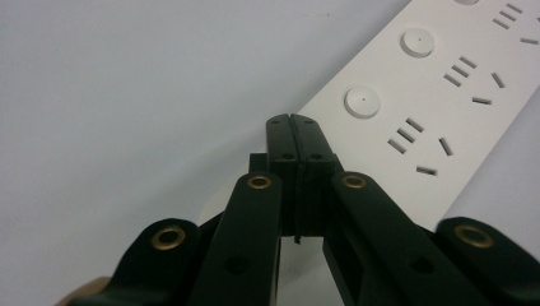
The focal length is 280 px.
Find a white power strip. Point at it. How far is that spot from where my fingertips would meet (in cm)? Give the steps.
Where the fingertips would meet: pixel (294, 158), depth ≈ 11.2 cm
White power strip: pixel (415, 111), depth ≈ 12.0 cm
Forward = object depth - fingertip depth = 12.0 - 11.2 = 0.8 cm
Right of the fingertips ≈ 5.4 cm
Down from the fingertips ≈ -2.0 cm
Total distance = sqrt(forward^2 + right^2 + down^2) = sqrt(0.8^2 + 5.4^2 + (-2.0)^2) = 5.8 cm
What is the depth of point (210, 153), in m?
0.146
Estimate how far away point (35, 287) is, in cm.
12.6
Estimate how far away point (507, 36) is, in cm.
13.2
